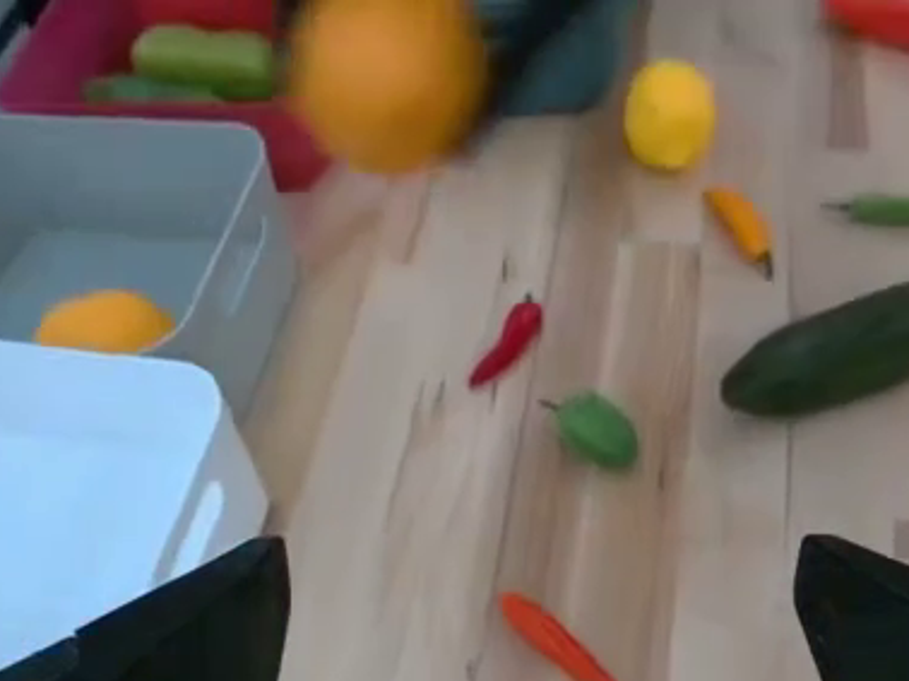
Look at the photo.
To crop this photo so the red chili near (525,316) is cut out but the lemon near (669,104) stays in, which side should be trimmed: right or left? Left
Listing them left to right as the camera sees them, which should I name first, the dark cucumber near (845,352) or the carrot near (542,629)? The carrot
If the goal is to get the lemon nearer the photo's vertical midline, should I tap its right or left side? Right
If the photo were cut along a vertical line running between the red chili near (525,316) and the dark cucumber, which piece would hold the red chili near (525,316), the left or right one? Left
